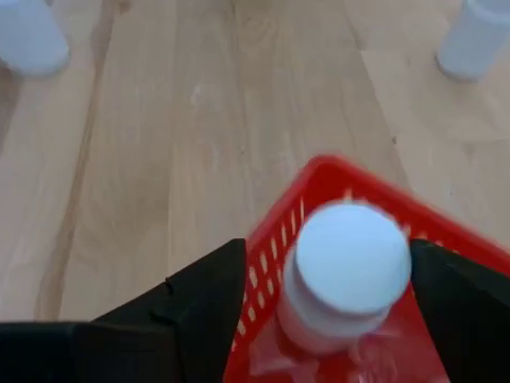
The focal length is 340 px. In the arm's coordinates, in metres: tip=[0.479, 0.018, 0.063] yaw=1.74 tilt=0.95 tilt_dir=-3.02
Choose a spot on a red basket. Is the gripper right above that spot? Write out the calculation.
Red basket: at (329, 181)
Where the gripper would land: (324, 251)
Error right in the image ≈ 0.007 m
Error up in the image ≈ 0.038 m
Image right, in the arm's axes = (cos(yaw), sin(yaw)) = (cos(1.74), sin(1.74)) = (-0.168, 0.986)
Image up, in the arm's axes = (-sin(yaw), cos(yaw)) = (-0.986, -0.168)
Move = error right · image right + error up · image up = 0.007 · (-0.168, 0.986) + 0.038 · (-0.986, -0.168) = (-0.039, 0.001) m
Target = tip + move = (0.479, 0.018) + (-0.039, 0.001) = (0.440, 0.019) m
Length of the move = √((-0.039)² + 0.001²) = 0.039 m
Lined up (within 0.02 m)? 0.039 ≥ 0.02, so no
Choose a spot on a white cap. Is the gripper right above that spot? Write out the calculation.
White cap: at (353, 260)
Where the gripper would land: (324, 251)
Error right in the image ≈ 0.007 m
Error up in the image ≈ -0.005 m
Image right, in the arm's axes = (cos(yaw), sin(yaw)) = (cos(1.74), sin(1.74)) = (-0.168, 0.986)
Image up, in the arm's axes = (-sin(yaw), cos(yaw)) = (-0.986, -0.168)
Move = error right · image right + error up · image up = 0.007 · (-0.168, 0.986) + (-0.005) · (-0.986, -0.168) = (0.004, 0.008) m
Target = tip + move = (0.479, 0.018) + (0.004, 0.008) = (0.483, 0.026) m
Length of the move = √(0.004² + 0.008²) = 0.009 m
Lined up (within 0.02 m)? 0.009 < 0.02, so yes
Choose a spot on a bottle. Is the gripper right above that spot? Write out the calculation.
Bottle: at (488, 20)
Where the gripper would land: (324, 251)
Error right in the image ≈ 0.121 m
Error up in the image ≈ 0.176 m
Image right, in the arm's axes = (cos(yaw), sin(yaw)) = (cos(1.74), sin(1.74)) = (-0.168, 0.986)
Image up, in the arm's axes = (-sin(yaw), cos(yaw)) = (-0.986, -0.168)
Move = error right · image right + error up · image up = 0.121 · (-0.168, 0.986) + 0.176 · (-0.986, -0.168) = (-0.194, 0.090) m
Target = tip + move = (0.479, 0.018) + (-0.194, 0.090) = (0.285, 0.108) m
Length of the move = √((-0.194)² + 0.090²) = 0.214 m
Lined up (within 0.02 m)? 0.214 ≥ 0.02, so no
